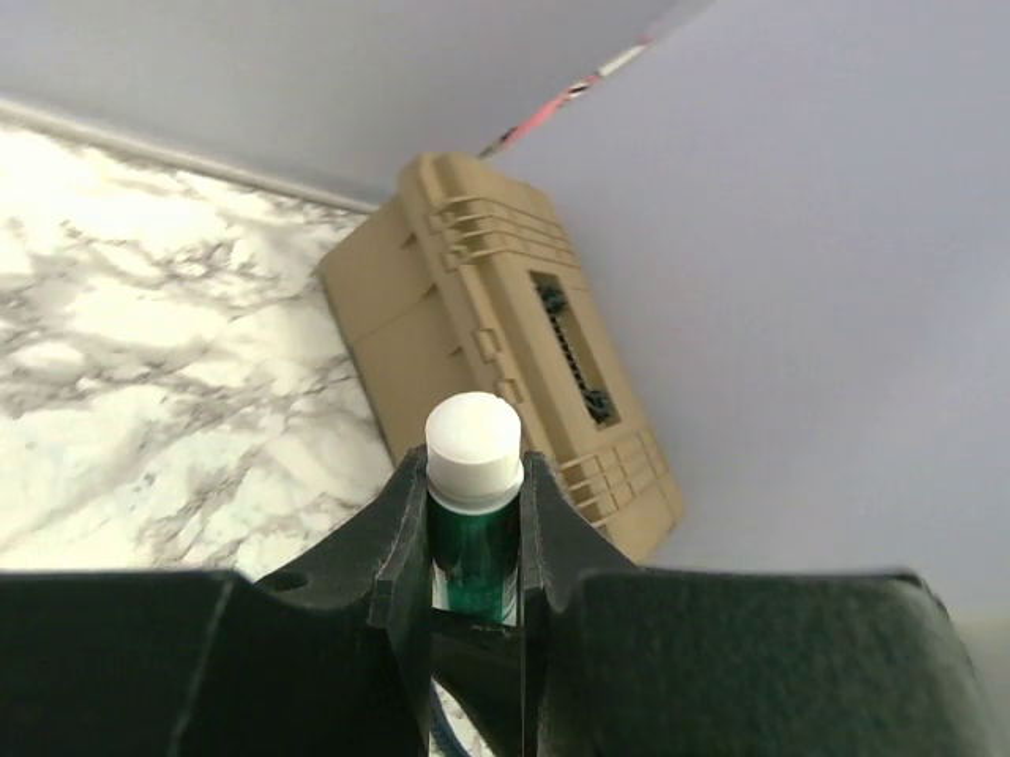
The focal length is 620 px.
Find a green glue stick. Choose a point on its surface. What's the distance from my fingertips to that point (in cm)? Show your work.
Where the fingertips would meet: at (482, 464), depth ≈ 14.9 cm
Green glue stick: at (475, 429), depth ≈ 11.3 cm
Forward = object depth − fingertip depth = 11.3 − 14.9 = -3.6 cm
Right of the fingertips ≈ 0.0 cm
Down from the fingertips ≈ -1.1 cm
Total distance = √(forward² + right² + down²) = √((-3.6)² + 0.0² + (-1.1)²) = 3.8 cm
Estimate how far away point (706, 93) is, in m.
0.707
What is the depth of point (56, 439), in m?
0.399
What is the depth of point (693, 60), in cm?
71.2
